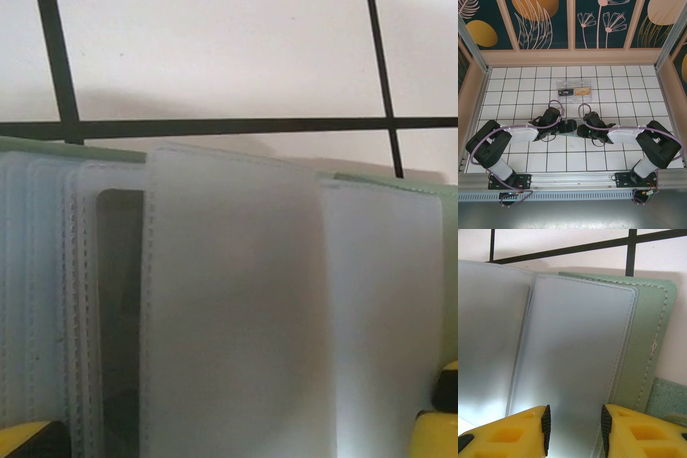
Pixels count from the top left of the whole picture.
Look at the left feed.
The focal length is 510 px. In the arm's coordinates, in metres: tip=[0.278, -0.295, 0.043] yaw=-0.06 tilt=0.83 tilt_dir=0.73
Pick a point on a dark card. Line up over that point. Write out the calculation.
Dark card: pixel (118, 339)
Spot straight below the gripper: (258, 434)
Error right in the picture ≈ -0.025 m
Error up in the picture ≈ 0.020 m
Picture right, in the arm's axes = (cos(yaw), sin(yaw)) = (cos(-0.06), sin(-0.06)) = (0.998, -0.060)
Picture up, in the arm's axes = (-sin(yaw), cos(yaw)) = (0.060, 0.998)
Move = error right * picture right + error up * picture up = -0.025 * (0.998, -0.060) + 0.020 * (0.060, 0.998) = (-0.024, 0.021) m
Target = tip + move = (0.278, -0.295) + (-0.024, 0.021) = (0.254, -0.274) m
Distance to move = sqrt((-0.024)^2 + 0.021^2) = 0.032 m
Lined up to begin with (within 0.02 m)? 0.032 >= 0.02, so no
